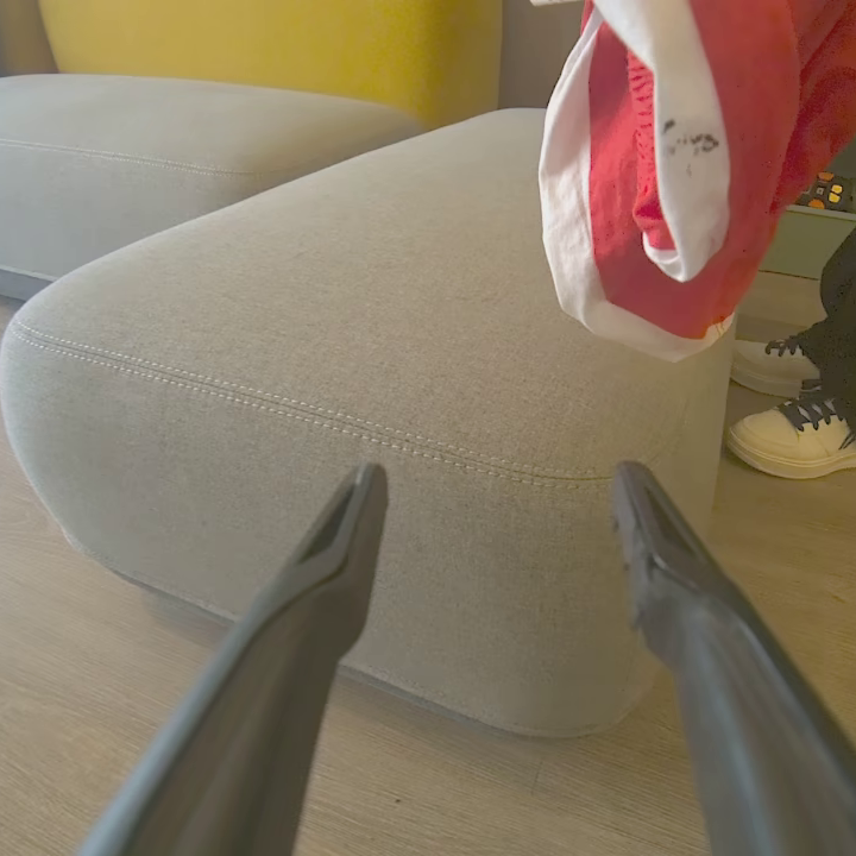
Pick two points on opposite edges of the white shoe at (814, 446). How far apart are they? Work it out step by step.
True span: about 12.2 cm
Edges: (806, 397), (820, 475)
Span in pixels = sqrt((820 - 806)^2 + (475 - 397)^2) = 79 px
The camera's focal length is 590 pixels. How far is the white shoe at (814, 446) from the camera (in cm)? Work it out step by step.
Depth = focal length * true span / span in pixels = 590 * 12.2 / 79 = 91.1 cm
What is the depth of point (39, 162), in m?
0.838
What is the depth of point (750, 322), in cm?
126.2
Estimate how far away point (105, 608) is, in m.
0.622
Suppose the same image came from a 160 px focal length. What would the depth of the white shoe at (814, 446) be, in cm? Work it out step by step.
Depth = focal length * true span / span in pixels = 160 * 12.2 / 79 = 24.7 cm
